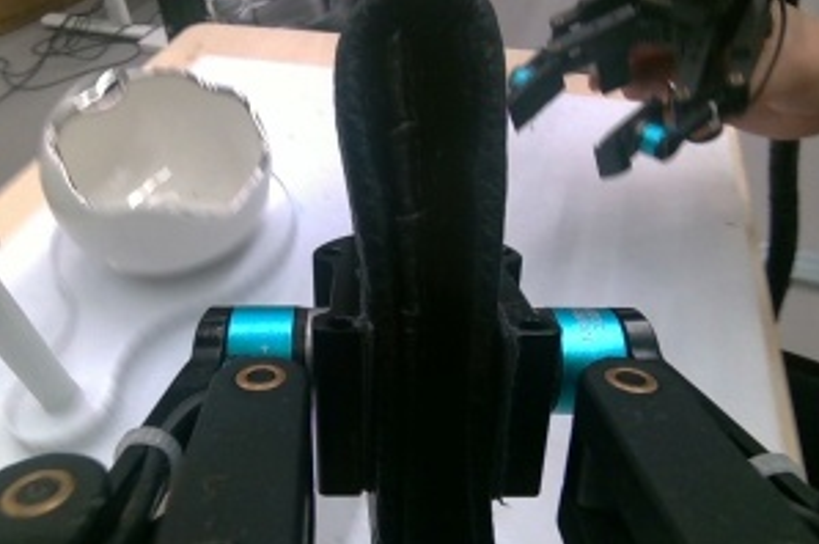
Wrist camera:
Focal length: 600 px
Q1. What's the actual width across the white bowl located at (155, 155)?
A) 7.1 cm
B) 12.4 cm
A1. B

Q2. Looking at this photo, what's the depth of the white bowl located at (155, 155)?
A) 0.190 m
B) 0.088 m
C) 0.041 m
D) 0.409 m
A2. D

